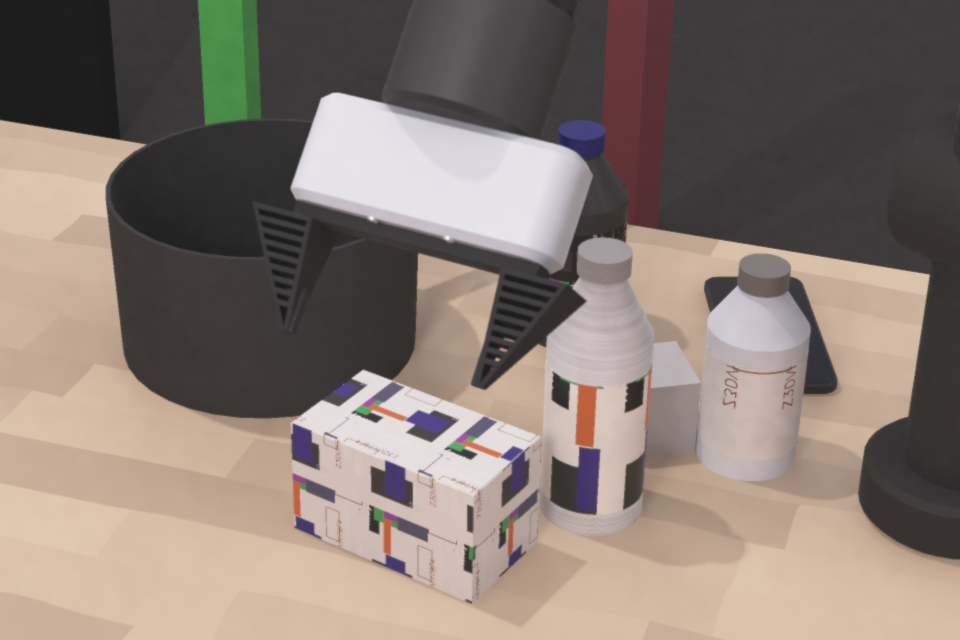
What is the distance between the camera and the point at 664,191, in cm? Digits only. 304
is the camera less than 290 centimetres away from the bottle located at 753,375 yep
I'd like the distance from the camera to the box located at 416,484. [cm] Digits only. 107
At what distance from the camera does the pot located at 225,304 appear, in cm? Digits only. 120
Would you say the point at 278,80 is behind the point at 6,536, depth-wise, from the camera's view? yep
